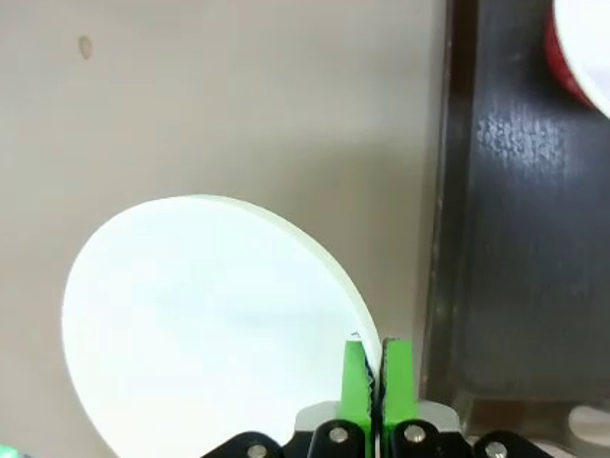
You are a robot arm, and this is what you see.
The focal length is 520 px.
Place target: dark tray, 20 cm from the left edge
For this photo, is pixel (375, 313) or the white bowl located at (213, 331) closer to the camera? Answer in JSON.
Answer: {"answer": "white bowl located at (213, 331)"}
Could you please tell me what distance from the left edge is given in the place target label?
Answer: The label gives a distance of 20 cm from the left edge.
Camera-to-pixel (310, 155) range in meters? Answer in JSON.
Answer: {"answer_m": 0.308}
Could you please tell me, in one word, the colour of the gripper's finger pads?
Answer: Green
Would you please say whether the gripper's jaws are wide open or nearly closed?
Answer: The gripper's jaws are nearly closed.
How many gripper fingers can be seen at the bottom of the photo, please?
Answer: Two fingers
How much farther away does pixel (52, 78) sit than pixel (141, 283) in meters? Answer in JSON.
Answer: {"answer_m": 0.179}
